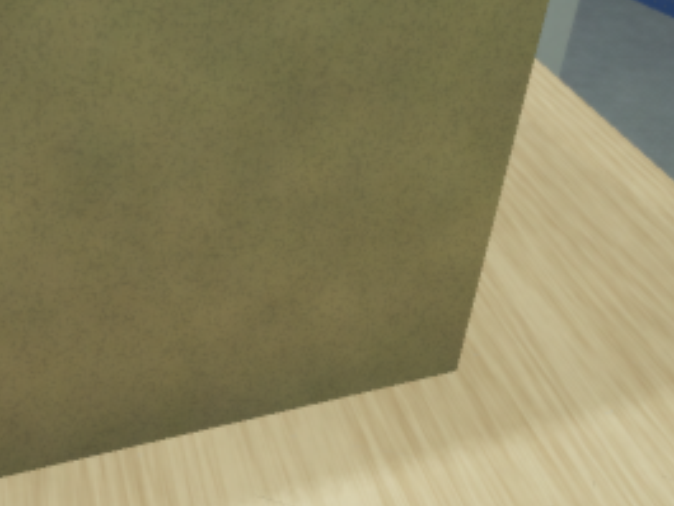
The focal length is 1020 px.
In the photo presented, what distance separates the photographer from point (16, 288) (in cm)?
34.7

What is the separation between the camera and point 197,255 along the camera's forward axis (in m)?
0.377

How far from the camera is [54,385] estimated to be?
1.239ft

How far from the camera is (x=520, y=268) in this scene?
0.571 metres

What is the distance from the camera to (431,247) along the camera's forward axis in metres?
0.433

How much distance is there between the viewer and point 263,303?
0.406 meters
